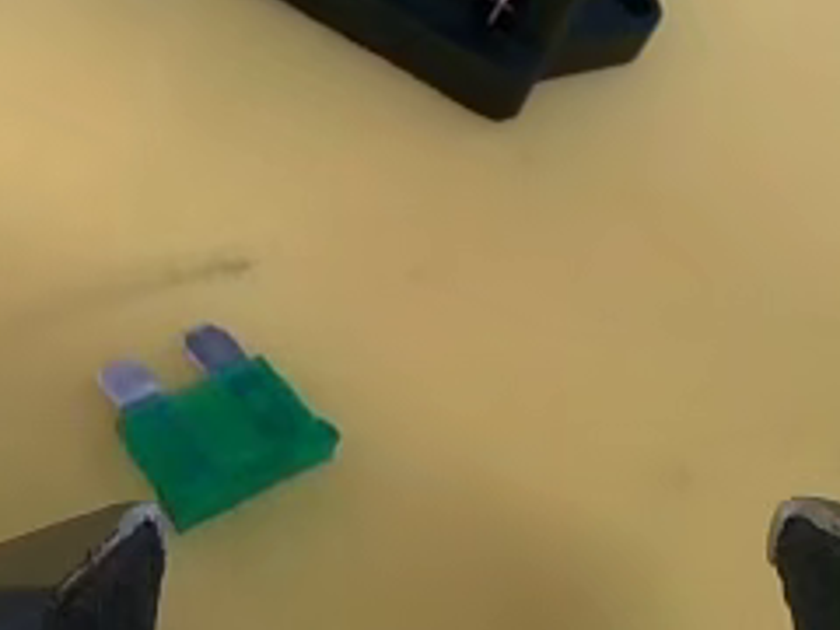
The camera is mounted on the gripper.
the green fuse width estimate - 1.7 centimetres
